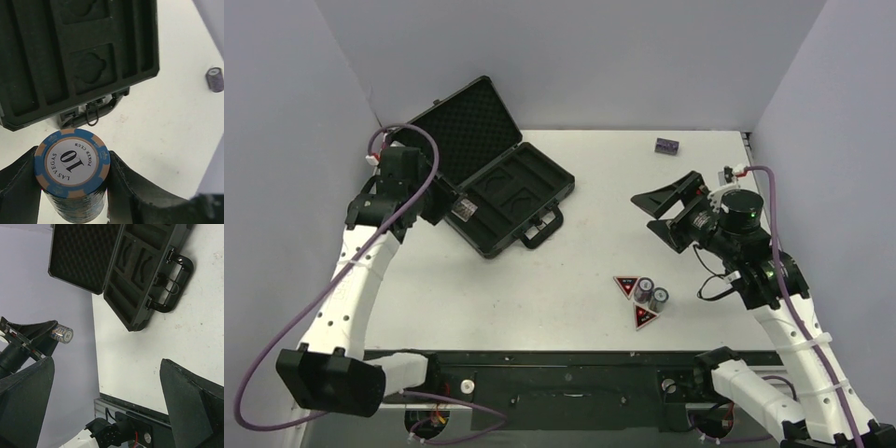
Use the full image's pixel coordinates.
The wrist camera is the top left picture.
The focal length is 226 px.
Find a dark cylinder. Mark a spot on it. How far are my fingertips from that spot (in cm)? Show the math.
Where the fingertips would meet: at (74, 153), depth ~ 14.9 cm
Dark cylinder: at (215, 79), depth ~ 65.5 cm
Ahead = object depth - fingertip depth = 65.5 - 14.9 = 50.6 cm
Right of the fingertips ~ 39.6 cm
Down from the fingertips ~ -15.9 cm
Total distance = sqrt(ahead**2 + right**2 + down**2) = sqrt(50.6**2 + 39.6**2 + (-15.9)**2) = 66.2 cm
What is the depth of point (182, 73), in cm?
60.2
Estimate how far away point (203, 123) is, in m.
0.73
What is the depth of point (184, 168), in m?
0.73
